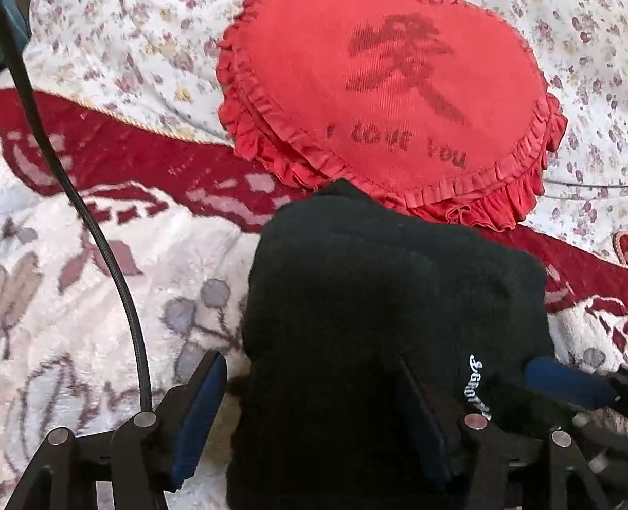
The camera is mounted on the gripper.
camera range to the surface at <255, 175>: 27.0cm.
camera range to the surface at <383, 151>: 26.1cm.
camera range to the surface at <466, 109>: 25.3cm.
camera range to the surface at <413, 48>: 24.4cm.
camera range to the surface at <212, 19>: 33.1cm.
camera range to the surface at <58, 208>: 23.2cm.
